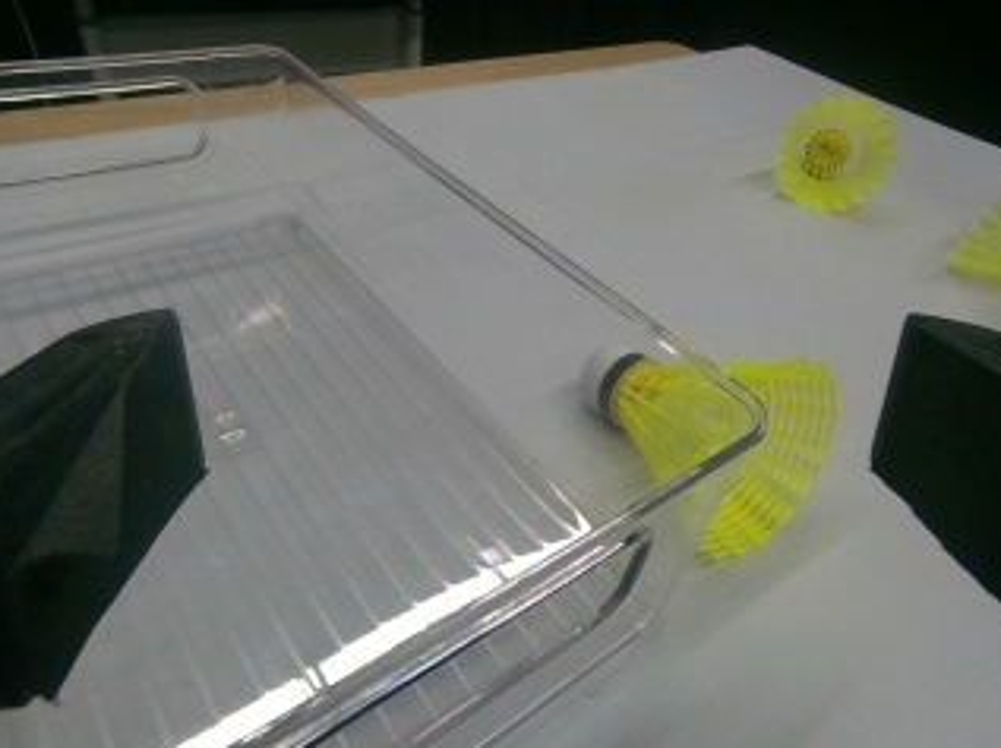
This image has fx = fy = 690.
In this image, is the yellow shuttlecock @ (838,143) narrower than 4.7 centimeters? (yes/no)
no
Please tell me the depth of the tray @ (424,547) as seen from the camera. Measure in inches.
7.9 inches
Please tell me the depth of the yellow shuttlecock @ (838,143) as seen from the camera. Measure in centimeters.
39.8 centimeters
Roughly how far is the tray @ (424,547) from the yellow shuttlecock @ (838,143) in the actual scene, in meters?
0.348 meters
